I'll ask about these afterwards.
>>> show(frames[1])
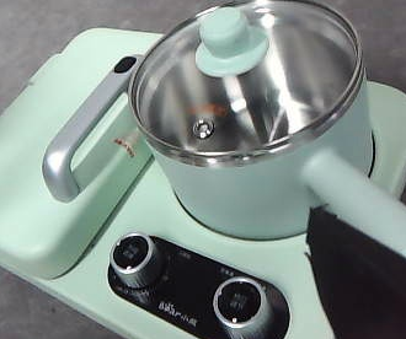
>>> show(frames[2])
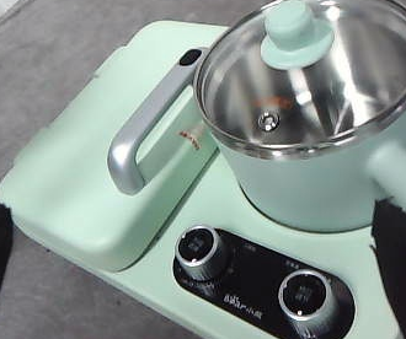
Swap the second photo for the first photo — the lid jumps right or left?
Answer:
left
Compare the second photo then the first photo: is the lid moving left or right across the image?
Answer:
left
